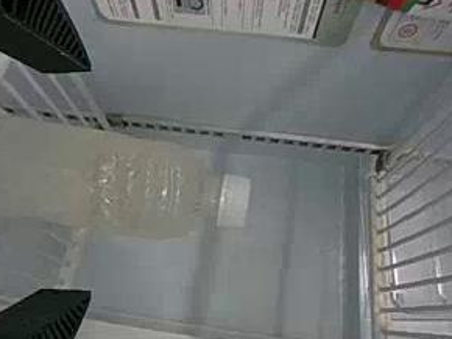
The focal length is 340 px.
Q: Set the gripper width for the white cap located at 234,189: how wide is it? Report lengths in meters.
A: 0.015 meters
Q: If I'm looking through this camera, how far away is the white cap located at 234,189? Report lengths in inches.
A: 7.3 inches
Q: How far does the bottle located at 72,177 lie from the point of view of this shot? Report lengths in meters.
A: 0.176 meters
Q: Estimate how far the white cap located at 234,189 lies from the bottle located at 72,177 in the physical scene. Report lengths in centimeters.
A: 8.6 centimeters
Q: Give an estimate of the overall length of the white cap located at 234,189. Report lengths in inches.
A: 1.1 inches
